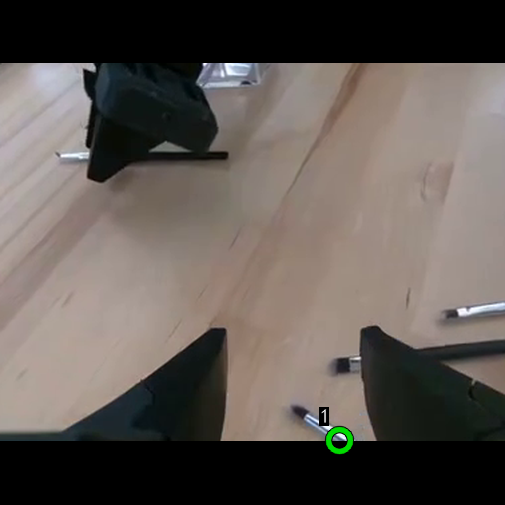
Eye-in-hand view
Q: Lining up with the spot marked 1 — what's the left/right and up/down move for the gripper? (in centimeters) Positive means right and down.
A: +2.4, +6.9
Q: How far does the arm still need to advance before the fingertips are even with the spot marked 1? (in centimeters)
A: 4.7
